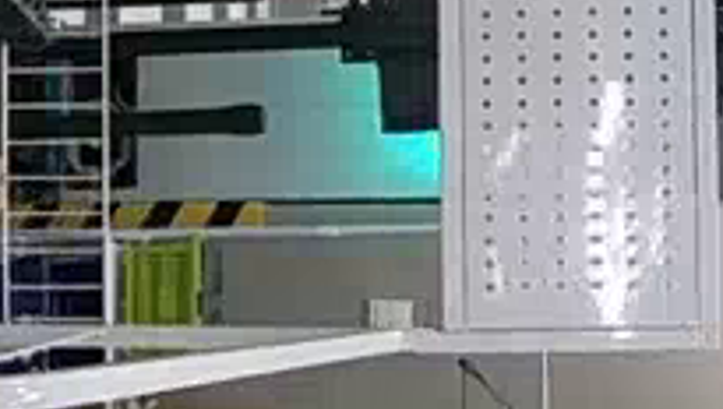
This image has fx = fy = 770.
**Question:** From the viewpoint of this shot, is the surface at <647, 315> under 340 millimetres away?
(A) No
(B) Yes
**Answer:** A

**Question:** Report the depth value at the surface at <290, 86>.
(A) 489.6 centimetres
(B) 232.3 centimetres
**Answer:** B

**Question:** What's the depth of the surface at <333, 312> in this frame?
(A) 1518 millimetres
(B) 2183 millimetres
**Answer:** B

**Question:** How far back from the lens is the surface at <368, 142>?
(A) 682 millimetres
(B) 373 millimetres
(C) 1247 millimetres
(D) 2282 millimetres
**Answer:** D

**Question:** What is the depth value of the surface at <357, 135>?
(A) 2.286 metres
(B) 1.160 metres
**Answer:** A

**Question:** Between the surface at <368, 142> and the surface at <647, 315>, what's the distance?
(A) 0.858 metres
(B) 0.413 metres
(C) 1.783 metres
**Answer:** C

